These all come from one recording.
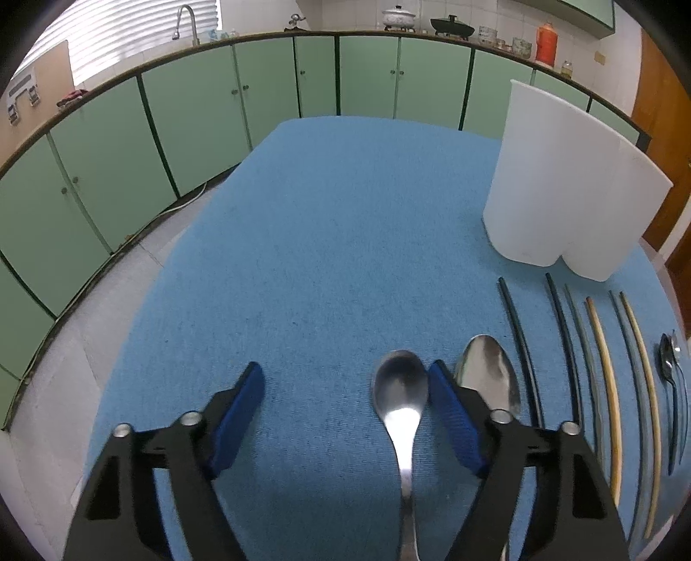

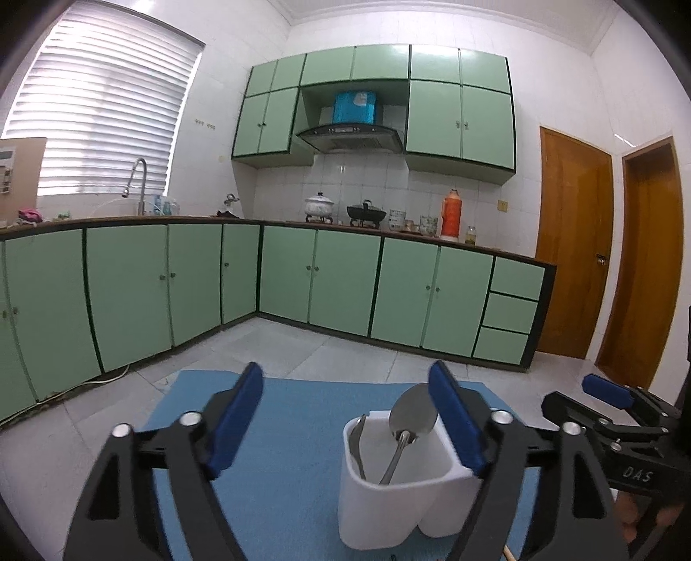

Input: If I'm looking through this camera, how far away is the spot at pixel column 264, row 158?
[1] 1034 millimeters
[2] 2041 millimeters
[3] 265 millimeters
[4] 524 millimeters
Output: [2] 2041 millimeters
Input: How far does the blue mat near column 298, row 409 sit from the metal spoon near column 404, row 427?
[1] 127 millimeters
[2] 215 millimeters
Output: [2] 215 millimeters
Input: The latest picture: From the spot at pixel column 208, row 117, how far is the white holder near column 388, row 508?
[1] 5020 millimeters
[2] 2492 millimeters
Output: [2] 2492 millimeters
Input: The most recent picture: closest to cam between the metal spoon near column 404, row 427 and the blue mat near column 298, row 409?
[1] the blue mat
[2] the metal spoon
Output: [2] the metal spoon
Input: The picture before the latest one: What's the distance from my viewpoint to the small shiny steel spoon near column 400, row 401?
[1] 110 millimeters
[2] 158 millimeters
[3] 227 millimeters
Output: [1] 110 millimeters
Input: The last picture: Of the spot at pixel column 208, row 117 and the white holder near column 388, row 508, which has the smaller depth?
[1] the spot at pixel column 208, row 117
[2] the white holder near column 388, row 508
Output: [2] the white holder near column 388, row 508
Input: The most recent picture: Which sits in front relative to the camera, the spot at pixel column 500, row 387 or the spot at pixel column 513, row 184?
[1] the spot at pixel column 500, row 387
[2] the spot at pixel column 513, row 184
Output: [1] the spot at pixel column 500, row 387
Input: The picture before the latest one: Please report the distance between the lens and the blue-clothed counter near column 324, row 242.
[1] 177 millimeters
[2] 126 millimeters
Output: [1] 177 millimeters
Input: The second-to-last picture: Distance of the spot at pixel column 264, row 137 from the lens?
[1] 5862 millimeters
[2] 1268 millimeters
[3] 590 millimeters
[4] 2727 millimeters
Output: [2] 1268 millimeters
